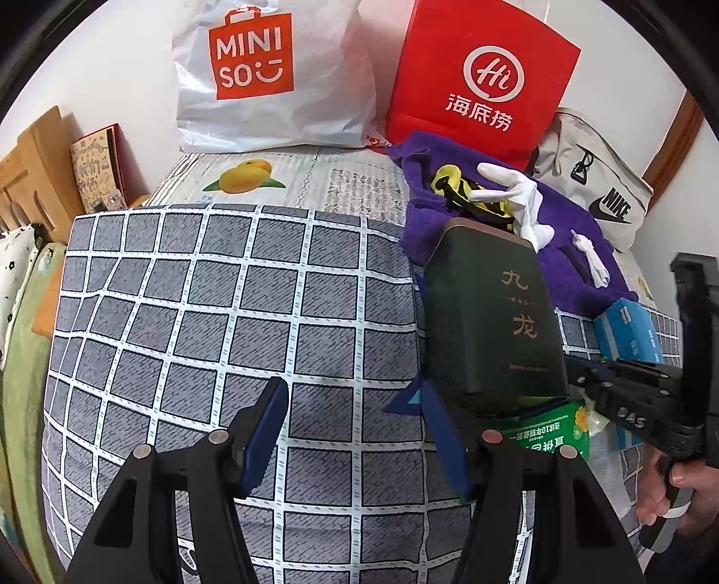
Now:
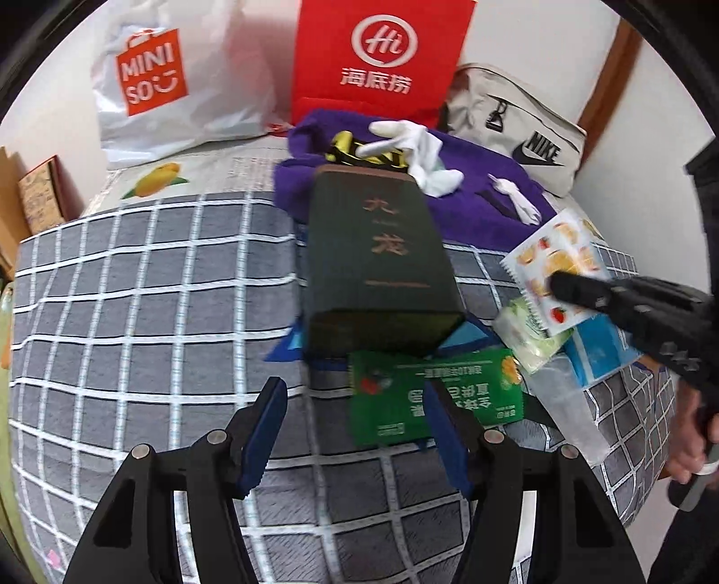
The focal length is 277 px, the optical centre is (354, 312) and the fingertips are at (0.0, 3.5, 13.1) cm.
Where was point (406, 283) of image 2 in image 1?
[535, 368]
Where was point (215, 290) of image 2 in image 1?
[330, 328]
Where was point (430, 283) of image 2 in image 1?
[550, 368]
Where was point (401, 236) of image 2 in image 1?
[532, 316]
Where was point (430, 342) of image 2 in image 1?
[527, 409]
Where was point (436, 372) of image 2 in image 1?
[525, 434]
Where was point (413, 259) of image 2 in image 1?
[539, 342]
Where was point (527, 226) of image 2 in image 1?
[598, 289]
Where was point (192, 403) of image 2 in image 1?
[302, 447]
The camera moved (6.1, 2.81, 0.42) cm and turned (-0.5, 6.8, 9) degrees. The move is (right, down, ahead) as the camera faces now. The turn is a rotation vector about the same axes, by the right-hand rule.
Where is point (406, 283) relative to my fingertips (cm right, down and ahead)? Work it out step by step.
In image 1: (535, 368)
Lens distortion: too large to triangulate
Depth ~ 13.0 cm
Right of the camera = (x - centre x) * depth / focal length = (406 - 354) * 13.0 / 277 = 2.4 cm
Down from the camera = (y - centre y) * depth / focal length = (283 - 312) * 13.0 / 277 = -1.4 cm
From the fingertips = (right, down, depth) - fingertips = (2.4, -1.4, 13.0) - (0.0, 3.5, 13.1) = (2.4, -4.9, -0.1) cm
Between the fingers? no
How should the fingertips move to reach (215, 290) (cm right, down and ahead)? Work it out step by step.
In image 1: (330, 328)
Lens distortion: too large to triangulate
Depth ~ 17.3 cm
Right of the camera ~ -9.6 cm
Down from the camera ~ -1.5 cm
From the fingertips = (right, down, depth) - fingertips = (-9.6, -1.5, 17.3) - (0.0, 3.5, 13.1) = (-9.6, -5.0, 4.2) cm
Between the fingers? no
